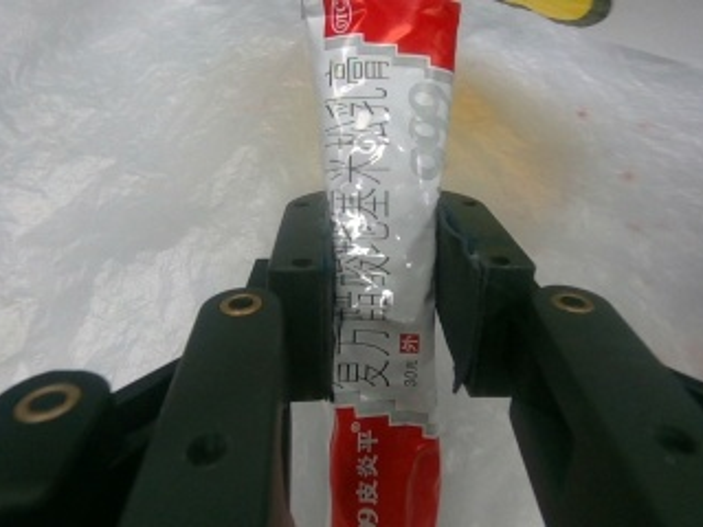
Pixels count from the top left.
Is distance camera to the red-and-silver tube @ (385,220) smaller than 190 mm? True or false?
True.
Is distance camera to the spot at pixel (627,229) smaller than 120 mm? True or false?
False.
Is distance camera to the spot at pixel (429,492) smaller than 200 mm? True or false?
True.
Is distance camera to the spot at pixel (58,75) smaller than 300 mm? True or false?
True.
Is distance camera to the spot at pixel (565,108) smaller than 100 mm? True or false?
False.
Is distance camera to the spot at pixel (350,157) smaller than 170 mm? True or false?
True.
